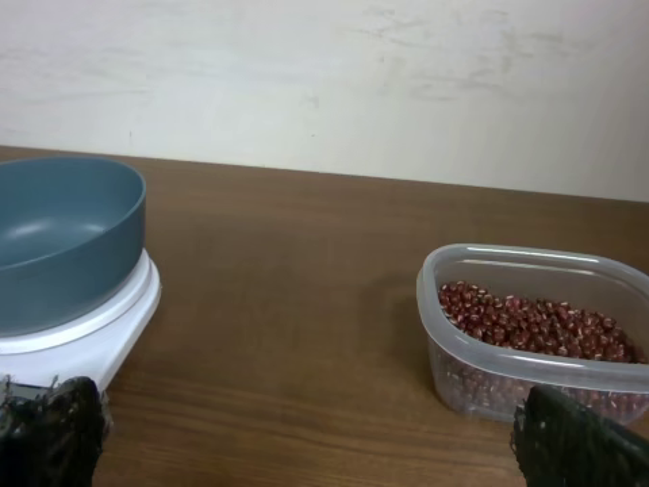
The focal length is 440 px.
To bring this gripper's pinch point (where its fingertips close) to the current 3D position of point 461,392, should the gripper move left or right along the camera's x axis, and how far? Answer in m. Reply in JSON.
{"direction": "right", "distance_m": 0.087}

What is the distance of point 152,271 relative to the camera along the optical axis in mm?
354

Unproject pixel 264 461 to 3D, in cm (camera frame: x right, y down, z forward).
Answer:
(-3.5, 12.6, 25.3)

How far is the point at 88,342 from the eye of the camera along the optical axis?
289 mm

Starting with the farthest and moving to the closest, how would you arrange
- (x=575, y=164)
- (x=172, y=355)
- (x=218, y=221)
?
(x=575, y=164) → (x=218, y=221) → (x=172, y=355)

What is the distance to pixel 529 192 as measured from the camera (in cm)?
59.8

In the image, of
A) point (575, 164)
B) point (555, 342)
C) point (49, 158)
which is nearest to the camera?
point (555, 342)

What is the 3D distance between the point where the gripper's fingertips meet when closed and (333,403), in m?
0.208

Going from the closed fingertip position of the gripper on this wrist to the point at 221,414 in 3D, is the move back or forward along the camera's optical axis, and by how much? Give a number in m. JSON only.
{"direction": "forward", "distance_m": 0.183}

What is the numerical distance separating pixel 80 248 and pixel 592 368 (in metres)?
0.287

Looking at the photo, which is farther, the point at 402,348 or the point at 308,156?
the point at 308,156

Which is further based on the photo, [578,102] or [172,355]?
[578,102]

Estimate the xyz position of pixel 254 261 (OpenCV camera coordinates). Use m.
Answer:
(-0.068, 0.018, 0.425)

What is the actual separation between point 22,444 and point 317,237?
40.6 centimetres

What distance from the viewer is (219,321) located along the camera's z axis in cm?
35.1

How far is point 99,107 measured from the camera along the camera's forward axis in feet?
1.976

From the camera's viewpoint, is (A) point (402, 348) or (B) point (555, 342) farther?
(A) point (402, 348)

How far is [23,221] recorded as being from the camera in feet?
1.158

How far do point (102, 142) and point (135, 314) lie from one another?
0.415 m

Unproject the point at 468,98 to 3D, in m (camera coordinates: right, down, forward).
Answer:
(0.179, -0.181, 0.550)

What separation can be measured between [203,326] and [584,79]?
0.516 meters

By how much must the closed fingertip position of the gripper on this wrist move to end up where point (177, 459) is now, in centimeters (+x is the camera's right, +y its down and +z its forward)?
(-8.3, 9.0, 15.6)

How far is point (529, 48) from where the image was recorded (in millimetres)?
515

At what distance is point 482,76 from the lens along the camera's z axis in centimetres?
53.6

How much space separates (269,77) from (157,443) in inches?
17.71

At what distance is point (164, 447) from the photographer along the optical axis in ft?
0.843

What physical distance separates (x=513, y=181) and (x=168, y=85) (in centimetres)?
48.1
